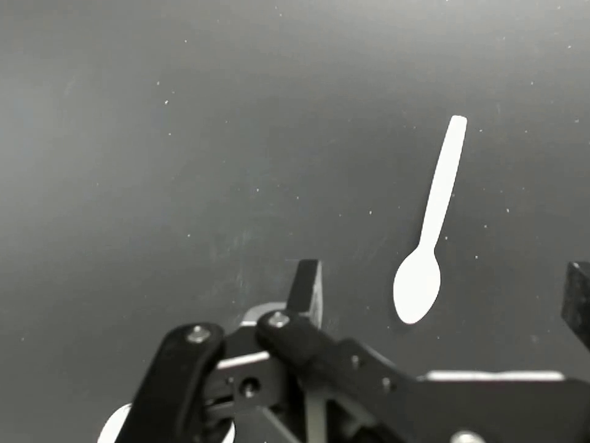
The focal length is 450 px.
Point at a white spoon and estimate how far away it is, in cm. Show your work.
Pixel: (432, 224)
Opposite edges: (405, 323), (464, 117)
Apparent size = √((464 − 405)² + (323 − 117)²) = 214 px
Actual size ≈ 15.3 cm
Distance from the camera = focal length × actual size ÷ apparent size = 450 × 15.3 ÷ 214 = 32.2 cm
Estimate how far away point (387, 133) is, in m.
0.302
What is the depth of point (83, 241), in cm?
34.6
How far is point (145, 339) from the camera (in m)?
0.367
